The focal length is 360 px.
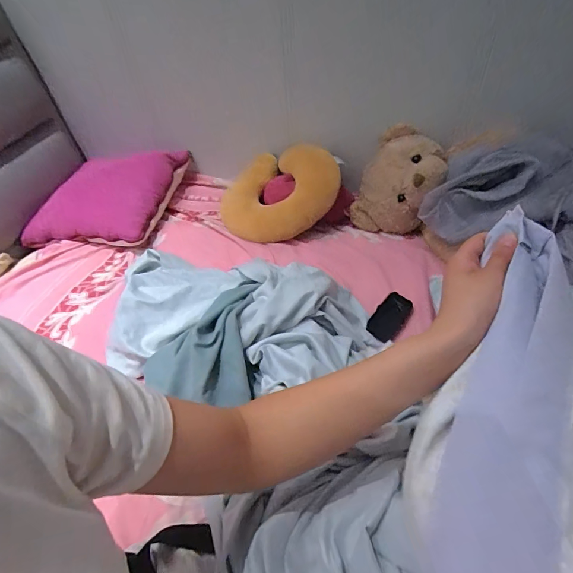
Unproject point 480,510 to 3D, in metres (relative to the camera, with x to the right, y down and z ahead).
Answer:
(0.140, 0.162, 0.261)

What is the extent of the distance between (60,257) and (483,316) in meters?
0.92

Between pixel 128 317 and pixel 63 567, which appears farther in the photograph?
pixel 128 317

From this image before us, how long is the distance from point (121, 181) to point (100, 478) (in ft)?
2.78

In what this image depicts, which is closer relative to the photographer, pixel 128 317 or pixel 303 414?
pixel 303 414

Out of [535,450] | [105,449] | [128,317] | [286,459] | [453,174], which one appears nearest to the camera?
[105,449]

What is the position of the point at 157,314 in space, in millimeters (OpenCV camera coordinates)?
(-229, 49, 638)

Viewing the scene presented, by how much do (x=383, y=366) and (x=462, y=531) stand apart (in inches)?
5.06

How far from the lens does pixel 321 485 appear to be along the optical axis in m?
0.40

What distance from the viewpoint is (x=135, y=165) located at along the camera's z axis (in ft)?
3.07

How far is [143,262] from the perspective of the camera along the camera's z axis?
768 millimetres

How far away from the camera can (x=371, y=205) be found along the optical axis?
0.88 meters

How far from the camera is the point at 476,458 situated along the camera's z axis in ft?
0.89

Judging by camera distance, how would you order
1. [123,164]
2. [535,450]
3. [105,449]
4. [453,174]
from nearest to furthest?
1. [105,449]
2. [535,450]
3. [453,174]
4. [123,164]

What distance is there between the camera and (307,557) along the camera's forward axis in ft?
1.17

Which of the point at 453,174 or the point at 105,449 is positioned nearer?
the point at 105,449

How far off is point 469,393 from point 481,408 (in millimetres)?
14

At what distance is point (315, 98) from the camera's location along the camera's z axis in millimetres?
957

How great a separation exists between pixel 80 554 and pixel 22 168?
138.2 centimetres

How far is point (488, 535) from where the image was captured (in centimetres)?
25.2

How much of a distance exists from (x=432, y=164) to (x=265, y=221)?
0.40m

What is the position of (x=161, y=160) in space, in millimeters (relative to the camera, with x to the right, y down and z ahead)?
(-351, -356, 1007)

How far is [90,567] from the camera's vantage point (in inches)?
7.78
